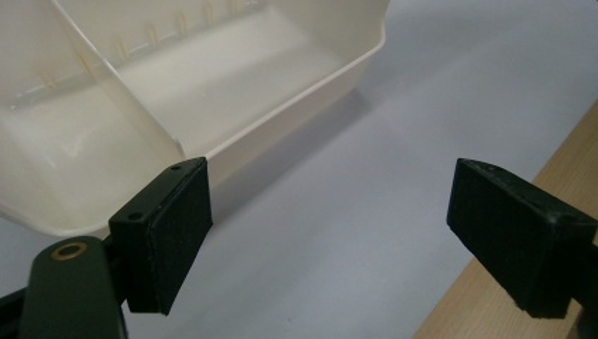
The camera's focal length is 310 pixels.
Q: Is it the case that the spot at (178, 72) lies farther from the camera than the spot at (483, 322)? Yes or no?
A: yes
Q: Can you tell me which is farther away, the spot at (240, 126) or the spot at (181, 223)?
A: the spot at (240, 126)
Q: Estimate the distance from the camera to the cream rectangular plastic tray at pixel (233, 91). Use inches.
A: 8.9 in
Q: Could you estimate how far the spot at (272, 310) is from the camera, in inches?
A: 6.3 in
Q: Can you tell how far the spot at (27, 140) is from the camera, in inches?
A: 7.3 in
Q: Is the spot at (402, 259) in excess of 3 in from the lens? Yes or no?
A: yes
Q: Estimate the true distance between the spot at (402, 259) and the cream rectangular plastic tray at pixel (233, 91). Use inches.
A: 6.4 in
